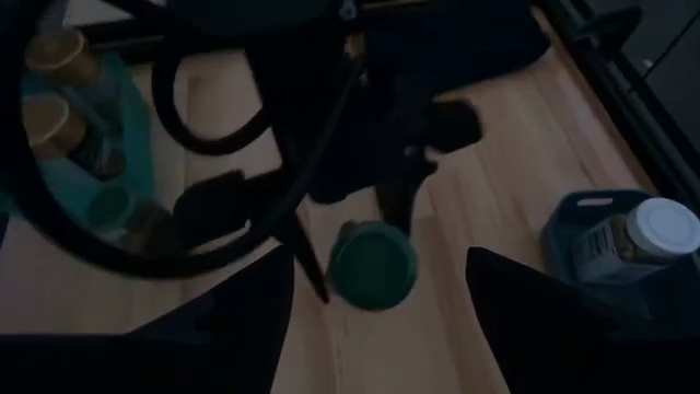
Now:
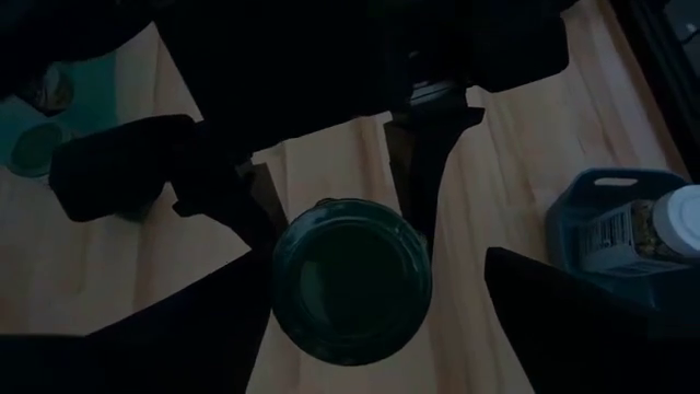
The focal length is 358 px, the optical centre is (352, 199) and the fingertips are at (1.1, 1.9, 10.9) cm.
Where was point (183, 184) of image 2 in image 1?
[258, 218]
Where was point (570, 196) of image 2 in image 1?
[558, 216]
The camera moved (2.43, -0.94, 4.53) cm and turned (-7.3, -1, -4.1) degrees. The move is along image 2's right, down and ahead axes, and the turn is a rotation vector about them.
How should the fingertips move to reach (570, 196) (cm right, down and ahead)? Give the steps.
Match in image 1: (558, 216)
Lens distortion: small, but there's too little parallax to triangulate reliably
Depth by eye ≈ 30.3 cm
Right of the camera ≈ 18.6 cm
Down from the camera ≈ -0.3 cm
From the fingertips = (right, down, depth) - fingertips = (18.6, -0.3, 30.3) - (1.1, 1.9, 10.9) = (17.5, -2.2, 19.4) cm
Is that point where the fingertips would close? no
